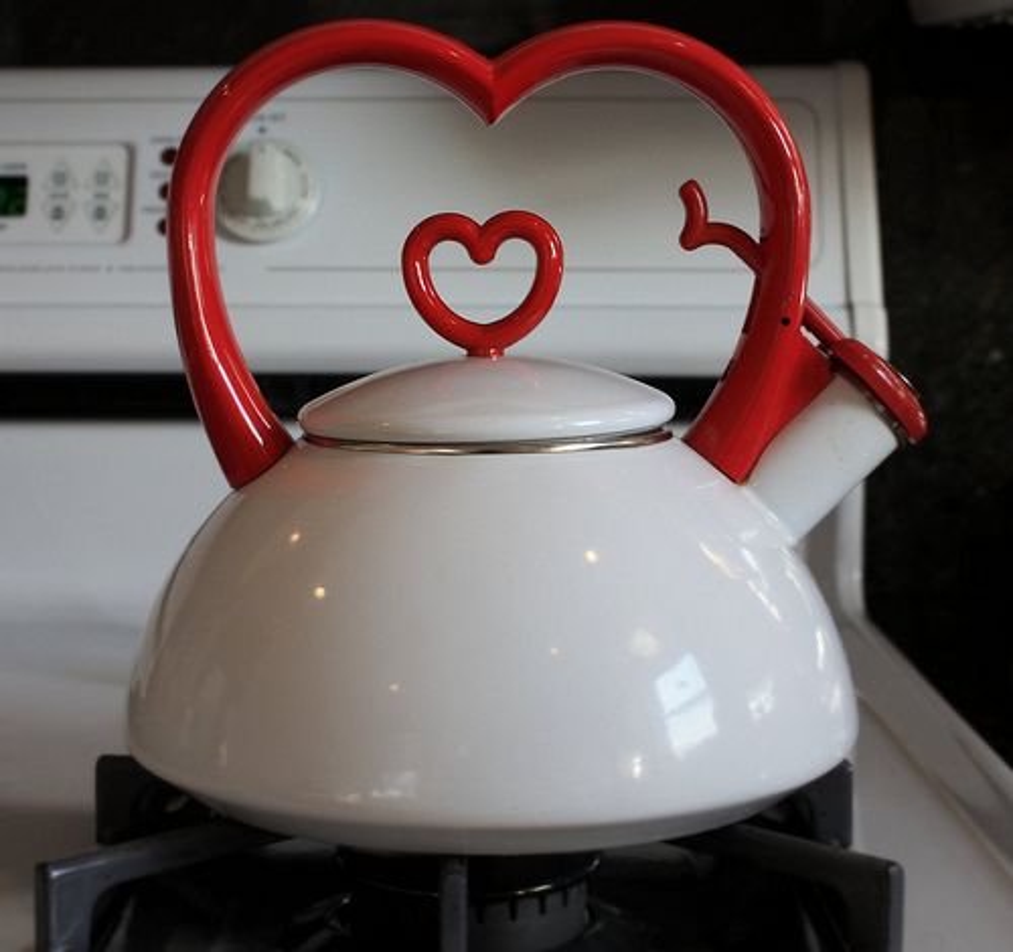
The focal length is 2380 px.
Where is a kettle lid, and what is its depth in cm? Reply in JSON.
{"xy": [487, 406], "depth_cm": 69.2}
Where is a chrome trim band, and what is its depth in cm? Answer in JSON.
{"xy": [495, 448], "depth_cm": 68.9}
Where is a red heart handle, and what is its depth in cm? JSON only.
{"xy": [491, 94], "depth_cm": 71.5}
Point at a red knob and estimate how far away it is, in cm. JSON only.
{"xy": [483, 256], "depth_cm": 72.2}
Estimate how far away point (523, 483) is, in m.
0.682
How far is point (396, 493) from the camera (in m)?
0.683
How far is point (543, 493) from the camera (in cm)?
68.0
